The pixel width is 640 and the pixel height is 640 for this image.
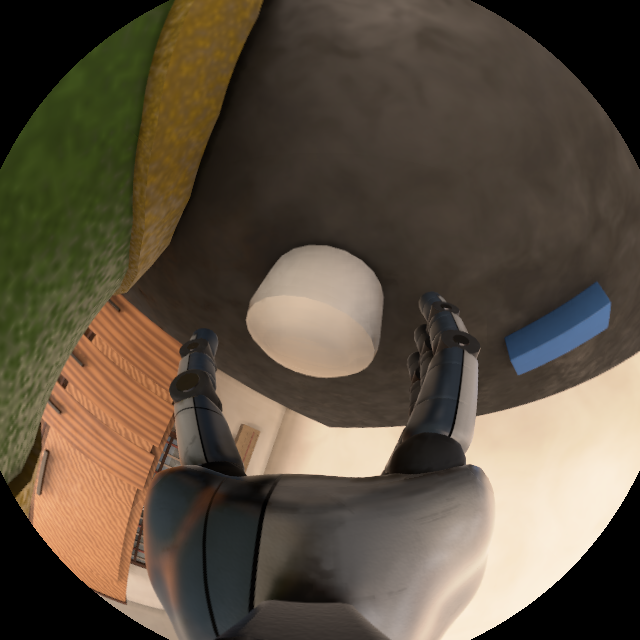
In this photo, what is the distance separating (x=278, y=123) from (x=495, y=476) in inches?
47.16

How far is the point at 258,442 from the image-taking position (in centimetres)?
174.1

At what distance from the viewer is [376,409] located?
0.40 metres

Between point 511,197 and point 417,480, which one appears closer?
point 417,480

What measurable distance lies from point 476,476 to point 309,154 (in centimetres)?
15.6

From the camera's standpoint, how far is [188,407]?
69 millimetres

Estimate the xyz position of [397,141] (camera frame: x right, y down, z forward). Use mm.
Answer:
(44, -100, 84)

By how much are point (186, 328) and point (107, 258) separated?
28.4 centimetres

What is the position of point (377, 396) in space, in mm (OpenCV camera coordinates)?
(100, 133, 345)

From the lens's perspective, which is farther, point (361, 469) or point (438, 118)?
point (361, 469)

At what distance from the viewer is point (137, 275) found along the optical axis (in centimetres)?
15.2

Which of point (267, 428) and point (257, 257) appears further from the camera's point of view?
point (267, 428)

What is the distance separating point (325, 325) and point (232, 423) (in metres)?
1.96

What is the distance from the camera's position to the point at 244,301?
0.23 m

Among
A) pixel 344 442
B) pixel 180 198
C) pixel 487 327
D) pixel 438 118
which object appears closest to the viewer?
pixel 438 118

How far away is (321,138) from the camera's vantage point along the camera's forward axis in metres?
0.09

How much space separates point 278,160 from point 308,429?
6.059 feet

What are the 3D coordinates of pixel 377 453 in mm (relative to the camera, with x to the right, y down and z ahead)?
(343, 796, 1067)

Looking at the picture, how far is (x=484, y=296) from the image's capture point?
0.14 metres

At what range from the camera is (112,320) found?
73.7 cm

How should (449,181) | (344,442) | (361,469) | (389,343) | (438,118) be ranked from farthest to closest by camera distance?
(344,442), (361,469), (389,343), (449,181), (438,118)

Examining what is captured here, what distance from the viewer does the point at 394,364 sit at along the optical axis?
25.4 cm

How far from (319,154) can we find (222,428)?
0.15 meters
